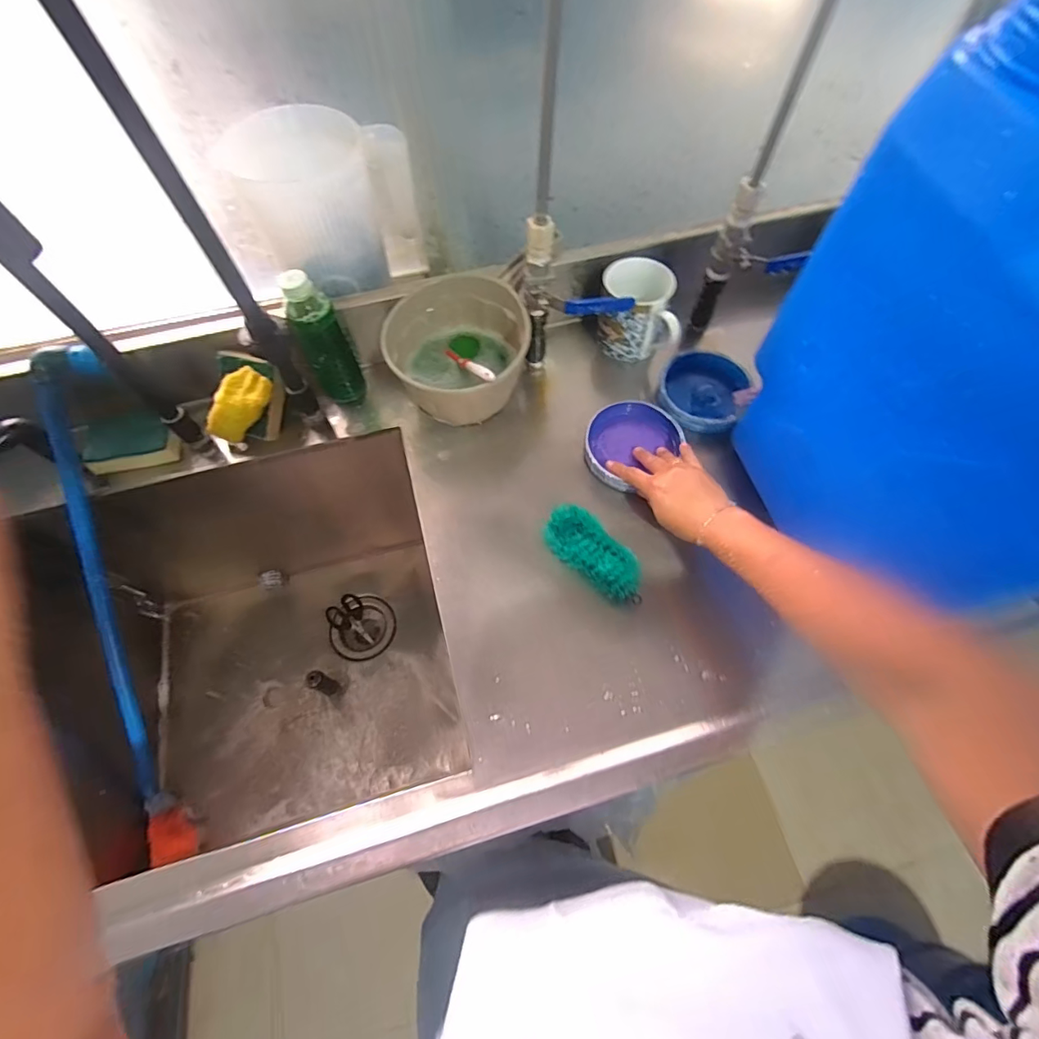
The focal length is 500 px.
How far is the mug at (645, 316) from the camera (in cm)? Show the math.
Edge pixels: (637, 256), (637, 362)
Real size parallel to the image plane ≈ 14.3 cm
Size in the image = 362 − 256 = 106 px
Depth = focal length × real size / size in the image = 500 × 14.3 / 106 = 67.5 cm
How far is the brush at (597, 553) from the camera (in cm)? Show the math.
Edge pixels: (550, 513), (639, 598)
Real size parallel to the image plane ≈ 14.0 cm
Size in the image = √((639 − 550)² + (598 − 513)²) = 123 px
Depth = focal length × real size / size in the image = 500 × 14.0 / 123 = 56.9 cm
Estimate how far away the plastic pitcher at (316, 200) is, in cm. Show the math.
Edge pixels: (212, 160), (408, 160)
Real size parallel to the image plane ≈ 23.3 cm
Size in the image = 408 − 212 = 196 px
Depth = focal length × real size / size in the image = 500 × 23.3 / 196 = 59.4 cm
